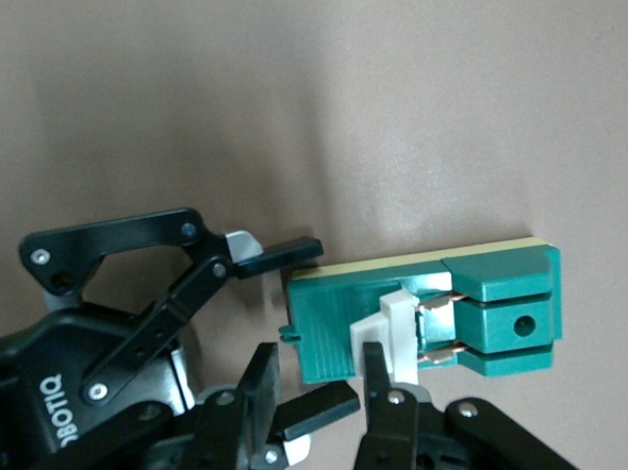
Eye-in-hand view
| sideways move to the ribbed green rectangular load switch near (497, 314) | 6.9 cm right |
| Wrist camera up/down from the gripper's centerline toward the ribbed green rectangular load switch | up |
